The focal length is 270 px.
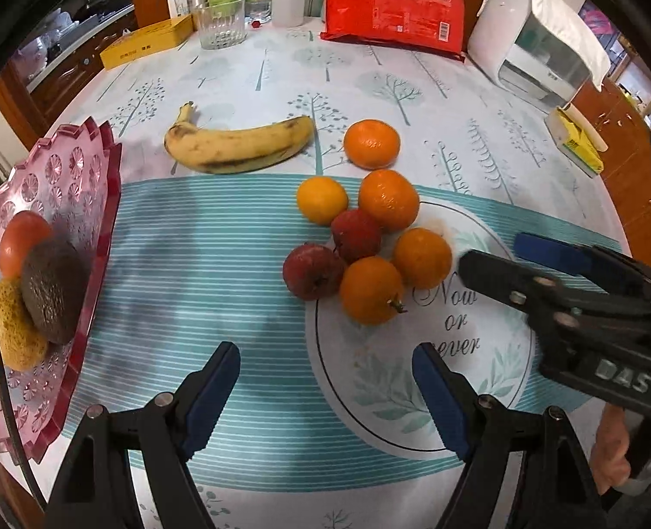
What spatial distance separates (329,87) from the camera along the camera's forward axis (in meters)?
0.26

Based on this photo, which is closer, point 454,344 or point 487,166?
point 454,344

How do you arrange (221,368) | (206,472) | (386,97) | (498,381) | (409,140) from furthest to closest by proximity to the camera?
(386,97)
(409,140)
(498,381)
(206,472)
(221,368)

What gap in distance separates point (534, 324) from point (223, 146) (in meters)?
0.21

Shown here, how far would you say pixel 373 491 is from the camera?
126 millimetres

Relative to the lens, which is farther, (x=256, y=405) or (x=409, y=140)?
(x=409, y=140)

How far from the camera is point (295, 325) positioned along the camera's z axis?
0.534ft

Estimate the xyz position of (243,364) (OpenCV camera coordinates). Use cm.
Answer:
(-5.0, 6.1, 15.0)

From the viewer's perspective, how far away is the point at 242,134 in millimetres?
179

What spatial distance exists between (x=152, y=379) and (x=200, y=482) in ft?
0.25

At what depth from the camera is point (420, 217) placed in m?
0.21

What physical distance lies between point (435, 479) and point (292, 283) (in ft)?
0.56

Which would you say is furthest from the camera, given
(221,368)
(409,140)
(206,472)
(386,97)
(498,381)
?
(386,97)

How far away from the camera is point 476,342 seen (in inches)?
6.78

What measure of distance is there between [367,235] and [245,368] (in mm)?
111

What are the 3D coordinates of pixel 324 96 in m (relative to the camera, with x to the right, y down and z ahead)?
(-0.001, -0.187, 0.254)

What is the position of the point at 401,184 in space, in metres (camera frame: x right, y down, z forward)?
(0.051, -0.055, 0.169)

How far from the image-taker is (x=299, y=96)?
0.821 feet

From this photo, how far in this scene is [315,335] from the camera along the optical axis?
0.532 ft

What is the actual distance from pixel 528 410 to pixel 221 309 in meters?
0.26

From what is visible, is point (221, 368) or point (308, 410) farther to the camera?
point (308, 410)

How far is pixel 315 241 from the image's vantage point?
0.19 m

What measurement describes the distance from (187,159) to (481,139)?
326mm
